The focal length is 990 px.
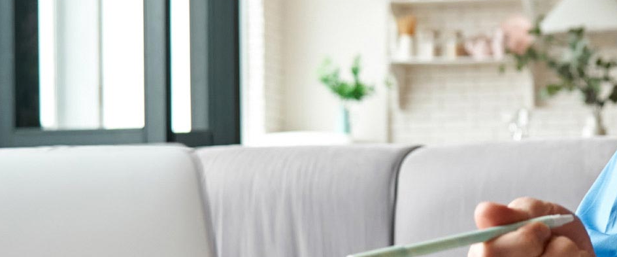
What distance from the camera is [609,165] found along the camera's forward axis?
3.23 feet

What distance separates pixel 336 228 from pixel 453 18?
654cm

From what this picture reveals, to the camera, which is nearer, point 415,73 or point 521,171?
point 521,171

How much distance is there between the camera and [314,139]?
7084mm

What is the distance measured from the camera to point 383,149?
161 centimetres

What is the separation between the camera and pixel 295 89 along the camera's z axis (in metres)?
8.04

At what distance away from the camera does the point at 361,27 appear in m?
7.96

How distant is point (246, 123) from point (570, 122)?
2489 mm

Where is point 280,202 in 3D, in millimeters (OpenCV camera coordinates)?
(-42, 114, 1545)

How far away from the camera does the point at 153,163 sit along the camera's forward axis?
2.35 ft

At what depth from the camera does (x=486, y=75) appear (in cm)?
776

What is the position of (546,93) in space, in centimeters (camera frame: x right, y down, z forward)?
(126, -19, 517)

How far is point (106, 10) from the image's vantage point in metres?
3.66

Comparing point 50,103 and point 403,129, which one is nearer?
point 50,103

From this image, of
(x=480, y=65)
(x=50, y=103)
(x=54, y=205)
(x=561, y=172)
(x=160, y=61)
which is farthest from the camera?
(x=480, y=65)

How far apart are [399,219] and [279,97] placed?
6.46 m

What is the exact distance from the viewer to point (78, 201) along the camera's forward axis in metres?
0.70

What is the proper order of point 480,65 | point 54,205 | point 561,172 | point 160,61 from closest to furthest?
point 54,205 → point 561,172 → point 160,61 → point 480,65

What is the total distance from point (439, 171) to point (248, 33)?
20.2 feet

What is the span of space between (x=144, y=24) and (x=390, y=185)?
4.92ft

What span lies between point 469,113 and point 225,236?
253 inches

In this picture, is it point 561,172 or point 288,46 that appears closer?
point 561,172

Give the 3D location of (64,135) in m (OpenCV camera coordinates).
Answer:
(-0.64, 0.02, 2.72)
